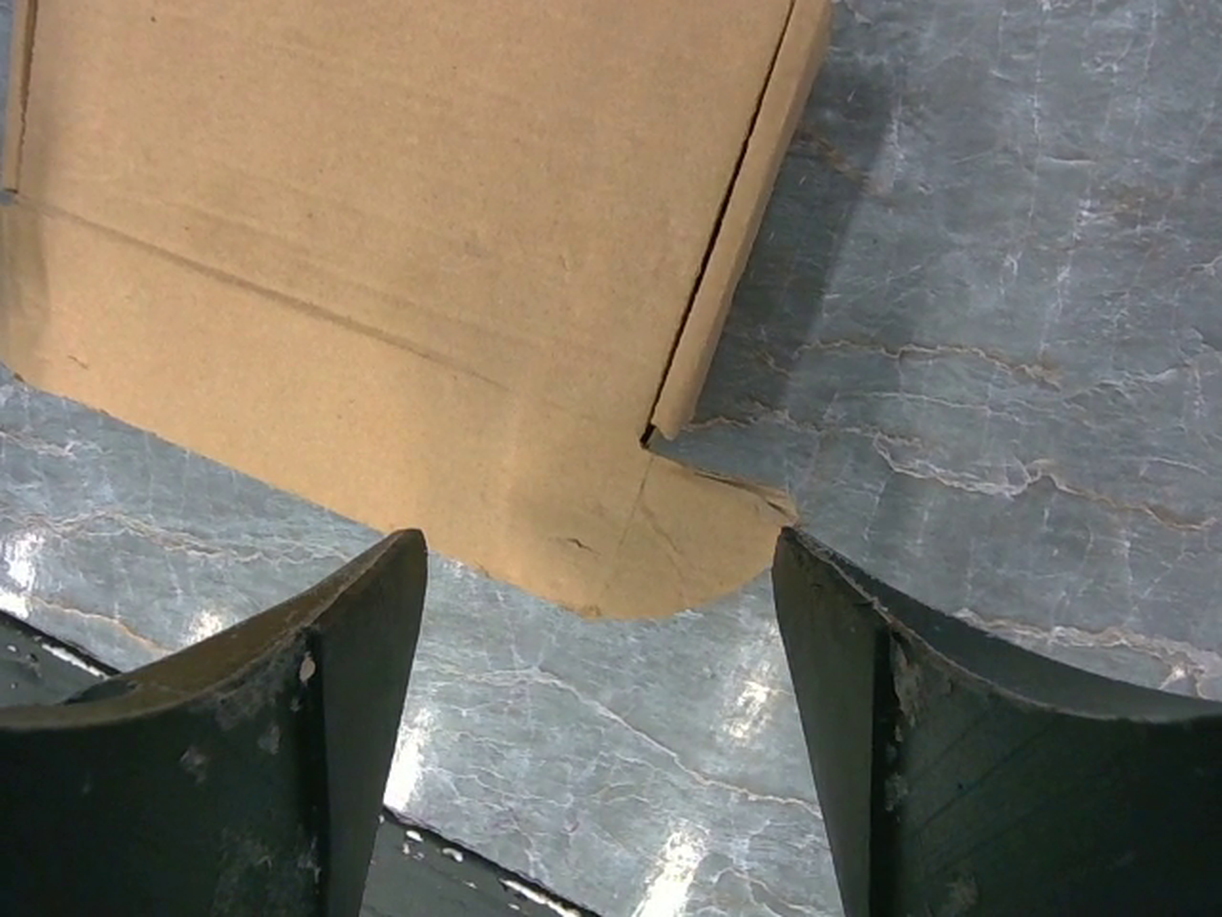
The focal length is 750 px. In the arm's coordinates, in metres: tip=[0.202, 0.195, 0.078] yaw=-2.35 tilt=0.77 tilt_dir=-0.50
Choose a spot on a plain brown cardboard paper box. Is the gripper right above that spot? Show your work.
Plain brown cardboard paper box: pixel (401, 256)
Going straight down, the gripper lands at: (618, 527)
Offset right in the image ≈ -0.047 m
Offset up in the image ≈ 0.060 m
Image right, in the arm's axes = (cos(yaw), sin(yaw)) = (cos(-2.35), sin(-2.35)) = (-0.703, -0.711)
Image up, in the arm's axes = (-sin(yaw), cos(yaw)) = (0.711, -0.703)
Move = offset right * image right + offset up * image up = -0.047 * (-0.703, -0.711) + 0.060 * (0.711, -0.703) = (0.076, -0.009) m
Target = tip + move = (0.202, 0.195) + (0.076, -0.009) = (0.278, 0.186) m
Length of the move = sqrt(0.076^2 + (-0.009)^2) = 0.077 m
Lined up (within 0.02 m)? 0.077 >= 0.02, so no
